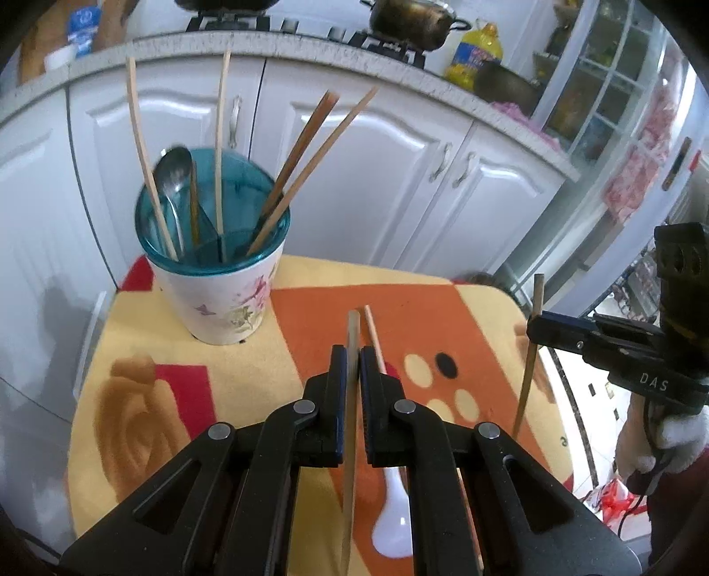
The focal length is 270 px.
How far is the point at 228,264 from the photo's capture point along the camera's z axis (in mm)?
157

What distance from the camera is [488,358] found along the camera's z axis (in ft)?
1.050

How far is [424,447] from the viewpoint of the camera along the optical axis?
0.062 m

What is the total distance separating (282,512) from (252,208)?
22.6cm

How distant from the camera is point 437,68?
750 millimetres

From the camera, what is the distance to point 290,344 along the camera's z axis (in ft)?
0.853

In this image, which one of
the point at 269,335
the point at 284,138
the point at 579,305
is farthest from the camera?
the point at 579,305

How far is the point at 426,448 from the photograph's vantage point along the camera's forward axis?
62 mm

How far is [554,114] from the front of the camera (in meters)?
0.648

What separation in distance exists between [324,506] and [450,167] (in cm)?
66.4

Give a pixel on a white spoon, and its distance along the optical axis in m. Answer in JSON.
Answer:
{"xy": [390, 523], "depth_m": 0.165}

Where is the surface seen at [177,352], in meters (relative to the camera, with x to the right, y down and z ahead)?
(-0.163, 0.059, 0.216)

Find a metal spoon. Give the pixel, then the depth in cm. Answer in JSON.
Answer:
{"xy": [173, 173], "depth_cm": 16.6}

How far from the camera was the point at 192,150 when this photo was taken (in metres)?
0.180

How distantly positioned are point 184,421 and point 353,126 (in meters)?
0.535

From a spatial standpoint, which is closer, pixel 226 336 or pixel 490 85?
pixel 226 336

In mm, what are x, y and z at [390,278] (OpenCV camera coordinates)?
(53, -16, 362)

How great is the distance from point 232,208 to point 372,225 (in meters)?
0.494

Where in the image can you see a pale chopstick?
(353,327)

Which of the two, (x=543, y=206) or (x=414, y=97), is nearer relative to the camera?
(x=414, y=97)

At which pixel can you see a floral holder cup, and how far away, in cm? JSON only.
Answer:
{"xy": [221, 305], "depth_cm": 17.9}
